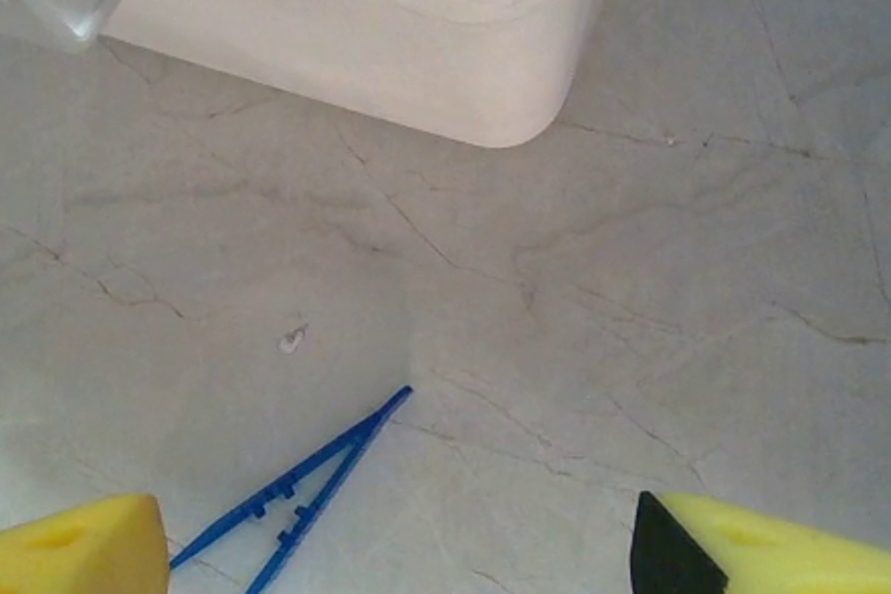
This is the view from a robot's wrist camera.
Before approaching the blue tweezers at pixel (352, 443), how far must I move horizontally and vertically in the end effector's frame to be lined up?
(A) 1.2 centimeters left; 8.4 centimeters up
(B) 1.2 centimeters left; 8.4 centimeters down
(B) 1.2 centimeters left; 8.4 centimeters down
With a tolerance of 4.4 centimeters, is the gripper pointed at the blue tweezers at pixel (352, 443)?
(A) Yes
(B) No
(B) No
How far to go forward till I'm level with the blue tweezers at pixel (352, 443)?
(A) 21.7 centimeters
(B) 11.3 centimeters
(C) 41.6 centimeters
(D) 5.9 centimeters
(B) 11.3 centimeters
